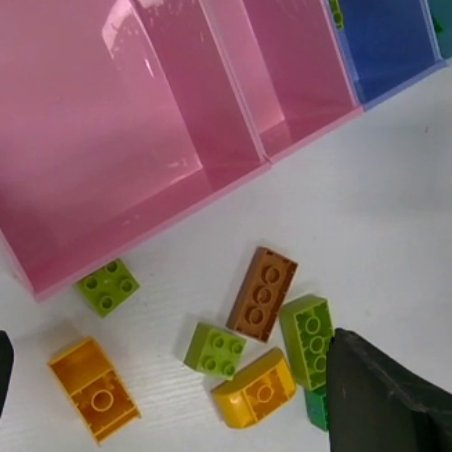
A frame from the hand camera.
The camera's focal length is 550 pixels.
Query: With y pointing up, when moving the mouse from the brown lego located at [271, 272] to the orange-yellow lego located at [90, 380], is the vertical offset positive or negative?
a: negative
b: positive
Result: a
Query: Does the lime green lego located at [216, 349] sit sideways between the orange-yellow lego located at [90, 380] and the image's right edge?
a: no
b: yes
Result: b
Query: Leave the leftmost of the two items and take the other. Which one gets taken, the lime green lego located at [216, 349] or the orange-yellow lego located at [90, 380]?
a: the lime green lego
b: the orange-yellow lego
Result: a
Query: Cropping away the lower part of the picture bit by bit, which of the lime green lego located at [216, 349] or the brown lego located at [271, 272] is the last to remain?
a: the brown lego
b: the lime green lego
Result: a
